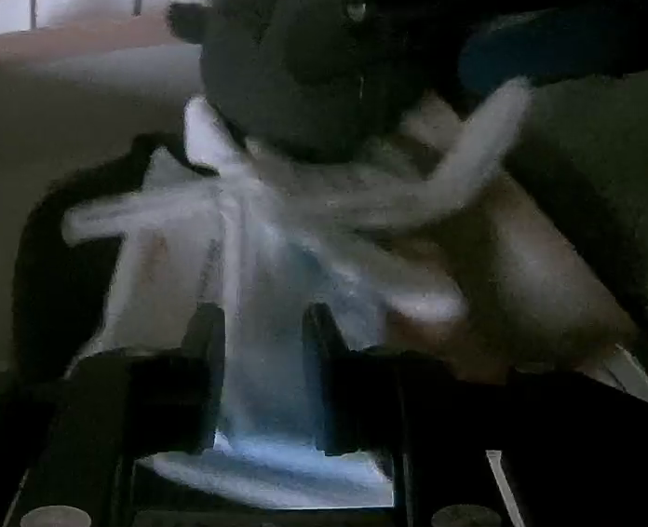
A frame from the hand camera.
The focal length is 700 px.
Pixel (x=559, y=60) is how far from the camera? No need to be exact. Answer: 17 cm
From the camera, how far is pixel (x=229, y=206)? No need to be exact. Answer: 21 cm
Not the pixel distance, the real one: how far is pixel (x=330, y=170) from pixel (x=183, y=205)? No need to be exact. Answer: 5 cm
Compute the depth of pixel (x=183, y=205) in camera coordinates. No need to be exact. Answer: 20 cm
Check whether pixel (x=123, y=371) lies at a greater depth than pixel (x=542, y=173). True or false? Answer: false
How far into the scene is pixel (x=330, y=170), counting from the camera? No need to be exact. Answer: 23 cm
